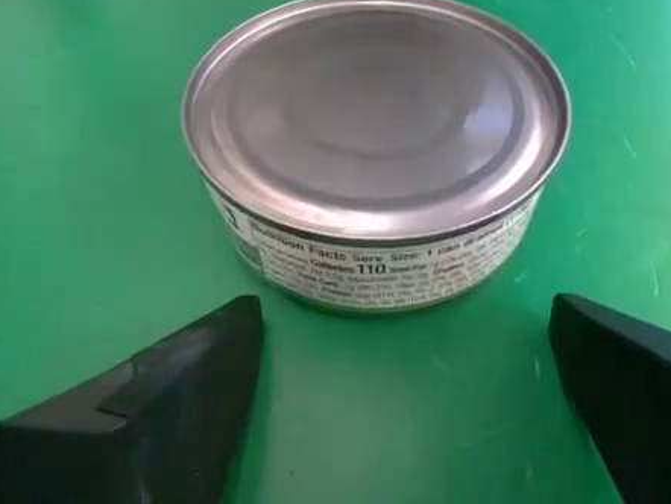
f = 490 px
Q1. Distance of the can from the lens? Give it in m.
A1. Around 0.106 m

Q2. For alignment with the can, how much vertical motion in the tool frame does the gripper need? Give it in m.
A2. 0.043 m up

